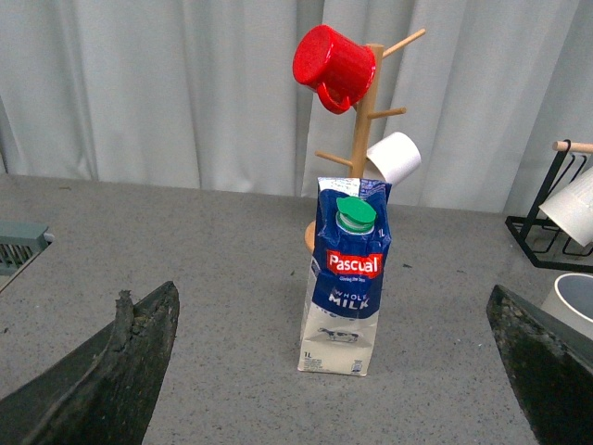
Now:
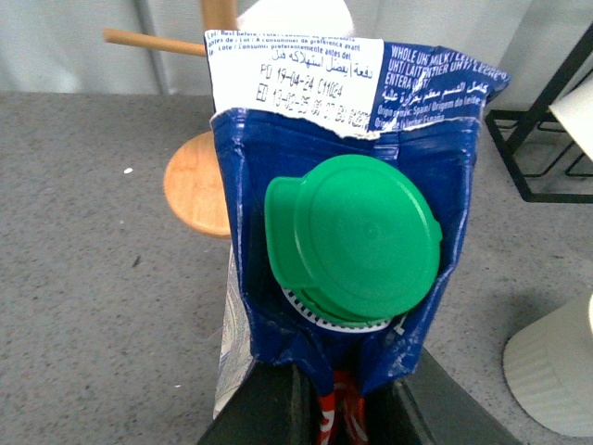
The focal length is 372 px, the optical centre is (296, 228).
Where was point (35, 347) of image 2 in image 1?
[243, 303]
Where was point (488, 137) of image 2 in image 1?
[507, 231]
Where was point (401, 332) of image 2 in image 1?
on the gripper
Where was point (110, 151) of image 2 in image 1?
[271, 221]
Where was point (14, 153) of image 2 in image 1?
[218, 218]
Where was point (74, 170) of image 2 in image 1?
[252, 228]
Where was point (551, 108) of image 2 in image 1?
[539, 206]
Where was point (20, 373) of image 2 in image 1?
[237, 313]
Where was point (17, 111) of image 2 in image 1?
[216, 199]
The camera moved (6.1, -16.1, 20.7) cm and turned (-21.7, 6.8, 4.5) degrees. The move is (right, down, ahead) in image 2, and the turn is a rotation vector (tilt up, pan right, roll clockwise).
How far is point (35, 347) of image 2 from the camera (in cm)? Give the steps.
Match in image 1: (243, 303)
Lens distortion: small
Without the rotation = (243, 303) rotated by (21.7, -6.8, -4.5) degrees = (198, 166)
Disparity in y = 166 - 347 = -181 px
Pixels from centre = 166 - 228 = -62 px
Depth = (focal length · move down - pixels from centre · move ahead) / disparity = (372 · (-16.1) - (-62) · 20.7) / (-181) = (-5989.2 - (-1283.4)) / (-181) = -4705.8 / (-181) = 26.0 cm
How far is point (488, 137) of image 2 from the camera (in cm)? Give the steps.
Match in image 1: (507, 231)
Lens distortion: small
Without the rotation = (507, 231) rotated by (21.7, -6.8, -4.5) degrees = (460, 72)
Disparity in y = 72 - 137 = -65 px
Pixels from centre = 72 - 228 = -156 px
Depth = (focal length · move down - pixels from centre · move ahead) / disparity = (372 · (-16.1) - (-156) · 20.7) / (-65) = (-5989.2 - (-3229.2)) / (-65) = -2760 / (-65) = 42.5 cm
